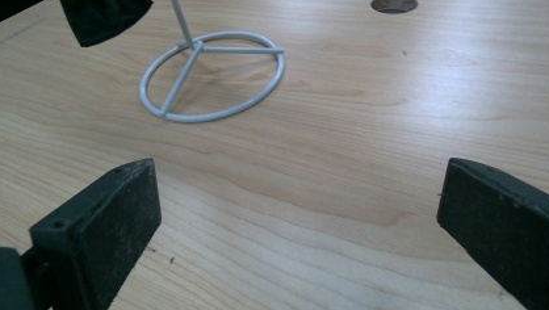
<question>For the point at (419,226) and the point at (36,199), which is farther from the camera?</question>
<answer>point at (36,199)</answer>
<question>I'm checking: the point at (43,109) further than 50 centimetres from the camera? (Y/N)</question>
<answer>N</answer>
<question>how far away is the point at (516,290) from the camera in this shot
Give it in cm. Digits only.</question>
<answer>6.6</answer>
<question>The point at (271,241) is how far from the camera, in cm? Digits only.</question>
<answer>15.9</answer>
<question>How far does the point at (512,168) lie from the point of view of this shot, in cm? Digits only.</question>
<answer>16.8</answer>
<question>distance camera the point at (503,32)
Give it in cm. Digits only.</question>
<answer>25.5</answer>
